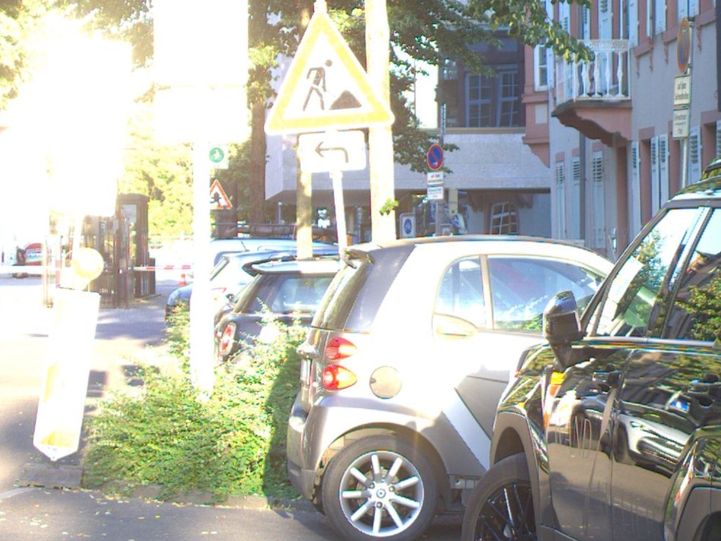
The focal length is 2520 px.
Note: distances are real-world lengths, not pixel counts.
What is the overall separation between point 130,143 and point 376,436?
4970 millimetres

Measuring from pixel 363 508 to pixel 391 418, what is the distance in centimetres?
48

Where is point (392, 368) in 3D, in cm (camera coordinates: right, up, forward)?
(16, -48, 1240)

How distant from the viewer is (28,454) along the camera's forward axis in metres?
19.3

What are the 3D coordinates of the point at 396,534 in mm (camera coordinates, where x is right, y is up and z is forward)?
(178, -1280, 12348)

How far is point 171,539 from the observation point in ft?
42.9

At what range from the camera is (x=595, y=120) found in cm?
4109

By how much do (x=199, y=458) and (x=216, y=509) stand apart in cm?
49

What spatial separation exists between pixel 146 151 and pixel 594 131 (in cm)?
3058

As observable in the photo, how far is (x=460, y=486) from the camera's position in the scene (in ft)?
40.4

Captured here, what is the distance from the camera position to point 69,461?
18763 millimetres

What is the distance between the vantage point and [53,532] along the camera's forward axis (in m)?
13.5

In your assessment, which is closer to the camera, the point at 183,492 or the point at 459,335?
the point at 459,335

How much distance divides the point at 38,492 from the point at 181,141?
2416 mm

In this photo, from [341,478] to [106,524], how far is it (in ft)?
7.01

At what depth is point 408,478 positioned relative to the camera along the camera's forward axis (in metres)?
12.3

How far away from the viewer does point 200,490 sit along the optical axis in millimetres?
15230

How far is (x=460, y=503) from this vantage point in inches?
483

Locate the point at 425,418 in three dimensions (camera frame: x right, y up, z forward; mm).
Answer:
(319, -719, 12338)
